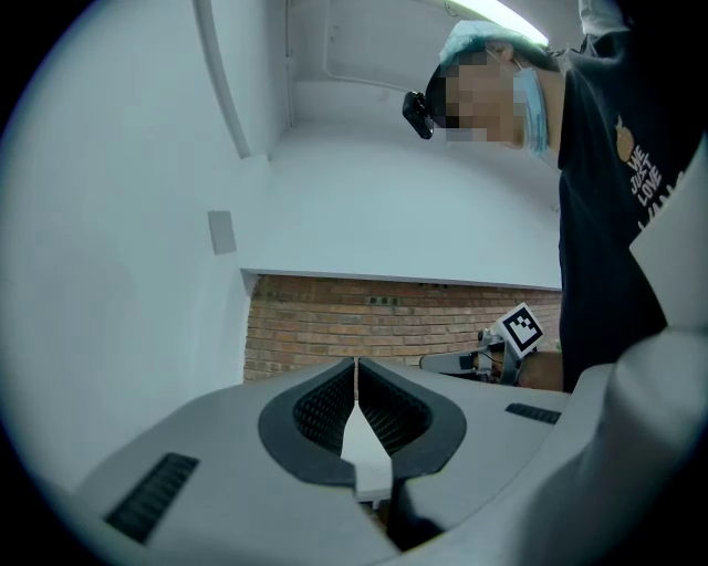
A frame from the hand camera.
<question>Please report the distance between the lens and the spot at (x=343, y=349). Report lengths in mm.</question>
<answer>It's 870 millimeters away.</answer>
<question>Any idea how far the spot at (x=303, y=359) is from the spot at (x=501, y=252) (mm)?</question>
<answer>Roughly 1579 millimeters in a straight line.</answer>
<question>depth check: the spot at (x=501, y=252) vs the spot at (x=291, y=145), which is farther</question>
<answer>The spot at (x=291, y=145) is farther.</answer>
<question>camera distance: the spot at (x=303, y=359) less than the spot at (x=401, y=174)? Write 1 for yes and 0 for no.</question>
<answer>1</answer>
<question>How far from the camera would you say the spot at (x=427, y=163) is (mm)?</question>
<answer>Somewhere near 1334 millimeters.</answer>
